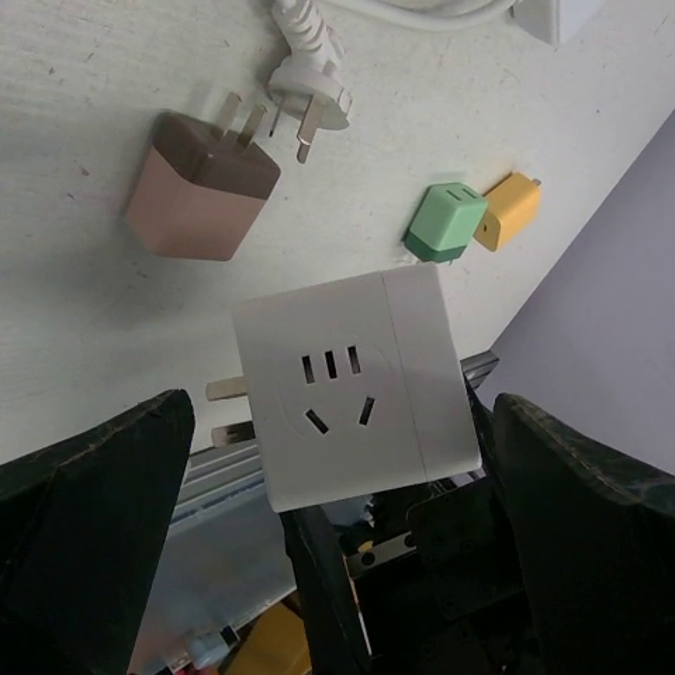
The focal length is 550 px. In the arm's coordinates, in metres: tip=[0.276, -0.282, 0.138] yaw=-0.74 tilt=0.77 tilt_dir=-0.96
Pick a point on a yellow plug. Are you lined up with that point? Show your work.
Yellow plug: pixel (513, 203)
Where the gripper would land if it went straight down: (340, 405)
Offset right in the image ≈ 0.236 m
Offset up in the image ≈ -0.152 m (measured in the arm's xy plane; from this camera angle, the point appears above the landing spot)
Image right, in the arm's axes = (cos(yaw), sin(yaw)) = (cos(-0.74), sin(-0.74)) = (0.738, -0.674)
Image up, in the arm's axes = (-sin(yaw), cos(yaw)) = (0.674, 0.738)
Move = offset right × image right + offset up × image up = 0.236 × (0.738, -0.674) + (-0.152) × (0.674, 0.738) = (0.072, -0.271) m
Target = tip + move = (0.276, -0.282) + (0.072, -0.271) = (0.348, -0.553) m
Distance to move = √(0.072² + (-0.271)²) = 0.280 m
Lined up (within 0.02 m)? 0.280 ≥ 0.02, so no
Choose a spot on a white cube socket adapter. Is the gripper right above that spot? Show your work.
White cube socket adapter: pixel (353, 373)
Where the gripper would land if it went straight down: (340, 405)
Offset right in the image ≈ 0.008 m
Offset up in the image ≈ 0.005 m
Image right, in the arm's axes = (cos(yaw), sin(yaw)) = (cos(-0.74), sin(-0.74)) = (0.738, -0.674)
Image up, in the arm's axes = (-sin(yaw), cos(yaw)) = (0.674, 0.738)
Move = offset right × image right + offset up × image up = 0.008 × (0.738, -0.674) + 0.005 × (0.674, 0.738) = (0.009, -0.002) m
Target = tip + move = (0.276, -0.282) + (0.009, -0.002) = (0.285, -0.284) m
Distance to move = √(0.009² + (-0.002)²) = 0.009 m
Lined up (within 0.02 m)? 0.009 < 0.02, so yes
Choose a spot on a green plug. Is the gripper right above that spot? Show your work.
Green plug: pixel (445, 224)
Where the gripper would land if it went straight down: (340, 405)
Offset right in the image ≈ 0.160 m
Offset up in the image ≈ -0.118 m (measured in the arm's xy plane; from this camera angle, the point appears above the landing spot)
Image right, in the arm's axes = (cos(yaw), sin(yaw)) = (cos(-0.74), sin(-0.74)) = (0.738, -0.674)
Image up, in the arm's axes = (-sin(yaw), cos(yaw)) = (0.674, 0.738)
Move = offset right × image right + offset up × image up = 0.160 × (0.738, -0.674) + (-0.118) × (0.674, 0.738) = (0.039, -0.195) m
Target = tip + move = (0.276, -0.282) + (0.039, -0.195) = (0.315, -0.477) m
Distance to move = √(0.039² + (-0.195)²) = 0.199 m
Lined up (within 0.02 m)? 0.199 ≥ 0.02, so no
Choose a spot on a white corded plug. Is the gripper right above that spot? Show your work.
White corded plug: pixel (307, 90)
Where the gripper would land if it went straight down: (340, 405)
Offset right in the image ≈ 0.069 m (measured in the arm's xy plane; from this camera angle, the point appears left of the landing spot)
Offset up in the image ≈ 0.015 m
Image right, in the arm's axes = (cos(yaw), sin(yaw)) = (cos(-0.74), sin(-0.74)) = (0.738, -0.674)
Image up, in the arm's axes = (-sin(yaw), cos(yaw)) = (0.674, 0.738)
Move = offset right × image right + offset up × image up = 0.069 × (0.738, -0.674) + 0.015 × (0.674, 0.738) = (0.061, -0.035) m
Target = tip + move = (0.276, -0.282) + (0.061, -0.035) = (0.337, -0.317) m
Distance to move = √(0.061² + (-0.035)²) = 0.070 m
Lined up (within 0.02 m)? 0.070 ≥ 0.02, so no
